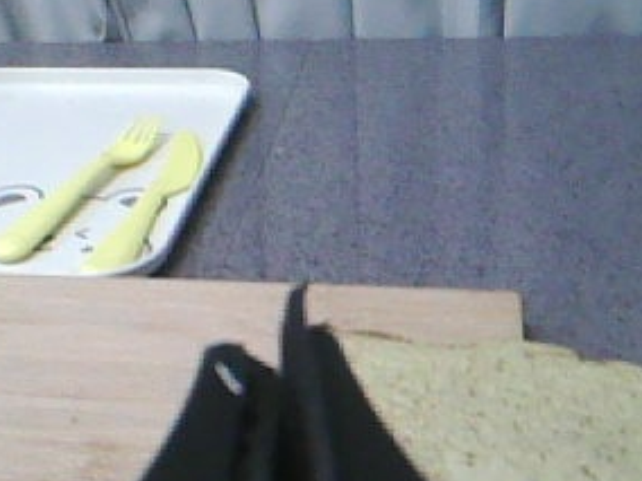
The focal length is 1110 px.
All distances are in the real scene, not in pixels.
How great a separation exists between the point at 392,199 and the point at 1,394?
238 mm

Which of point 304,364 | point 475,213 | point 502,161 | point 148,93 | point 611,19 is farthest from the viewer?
point 611,19

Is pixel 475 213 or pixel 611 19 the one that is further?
pixel 611 19

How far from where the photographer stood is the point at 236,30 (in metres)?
0.817

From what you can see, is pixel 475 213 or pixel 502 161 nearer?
pixel 475 213

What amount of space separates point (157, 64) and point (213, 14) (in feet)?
0.214

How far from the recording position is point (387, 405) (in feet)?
1.230

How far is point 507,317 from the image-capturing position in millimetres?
449

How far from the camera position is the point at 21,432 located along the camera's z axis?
1.299ft

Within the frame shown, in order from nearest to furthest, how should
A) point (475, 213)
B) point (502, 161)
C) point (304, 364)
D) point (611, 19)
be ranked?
point (304, 364)
point (475, 213)
point (502, 161)
point (611, 19)

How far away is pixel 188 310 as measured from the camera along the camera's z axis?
1.511 feet

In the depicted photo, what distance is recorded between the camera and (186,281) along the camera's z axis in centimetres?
48.0

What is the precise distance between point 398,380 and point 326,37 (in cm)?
46.9

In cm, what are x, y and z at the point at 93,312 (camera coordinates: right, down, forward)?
(-9.4, 3.0, 46.2)

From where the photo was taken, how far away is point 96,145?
649 millimetres

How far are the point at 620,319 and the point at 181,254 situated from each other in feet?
0.659

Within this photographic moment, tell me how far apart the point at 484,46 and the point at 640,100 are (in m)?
0.136

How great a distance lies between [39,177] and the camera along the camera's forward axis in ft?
2.017

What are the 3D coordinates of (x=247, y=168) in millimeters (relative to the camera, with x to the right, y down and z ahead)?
(-41, -40, 620)

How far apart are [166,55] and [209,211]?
260 mm

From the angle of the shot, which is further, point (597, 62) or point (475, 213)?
point (597, 62)

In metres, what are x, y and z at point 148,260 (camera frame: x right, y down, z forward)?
(-0.078, 0.009, 0.502)

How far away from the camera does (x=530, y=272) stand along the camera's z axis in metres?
0.512
